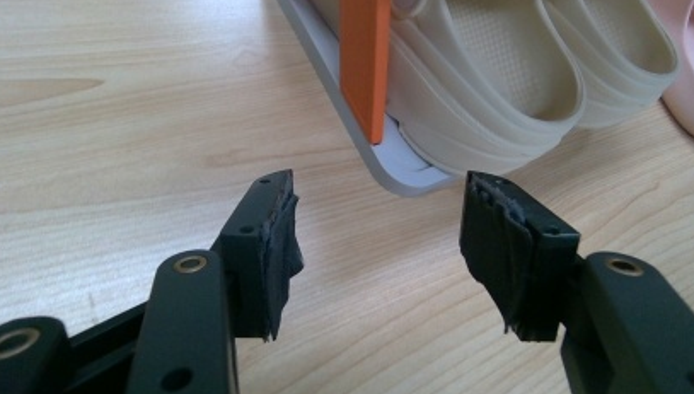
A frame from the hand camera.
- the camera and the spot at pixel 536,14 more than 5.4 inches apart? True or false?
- true
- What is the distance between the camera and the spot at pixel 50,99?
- 16.1 centimeters
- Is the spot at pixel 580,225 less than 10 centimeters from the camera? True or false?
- false
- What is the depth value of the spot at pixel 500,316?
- 19.1 centimeters
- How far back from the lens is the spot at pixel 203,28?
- 20.4 centimeters
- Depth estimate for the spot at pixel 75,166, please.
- 15.4 centimeters
